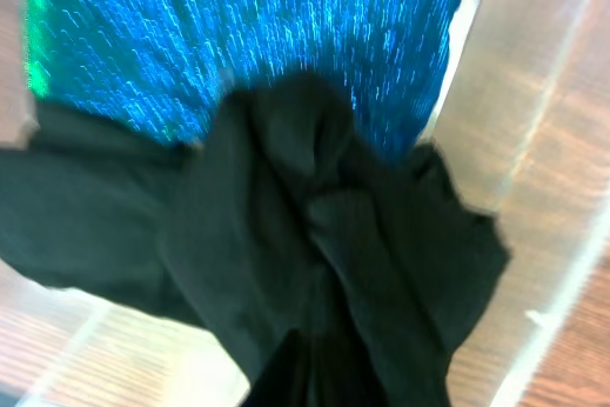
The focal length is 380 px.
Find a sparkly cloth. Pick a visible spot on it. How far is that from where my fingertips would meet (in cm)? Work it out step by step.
Where the fingertips would meet: at (309, 350), depth ≈ 9.5 cm
Sparkly cloth: at (140, 60), depth ≈ 20.4 cm
Ahead = object depth - fingertip depth = 20.4 - 9.5 = 10.9 cm
Right of the fingertips ≈ -9.1 cm
Down from the fingertips ≈ -11.5 cm
Total distance = √(ahead² + right² + down²) = √(10.9² + (-9.1)² + (-11.5)²) = 18.3 cm
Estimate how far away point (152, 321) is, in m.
0.28
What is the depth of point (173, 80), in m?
0.21
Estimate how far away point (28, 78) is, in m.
0.21
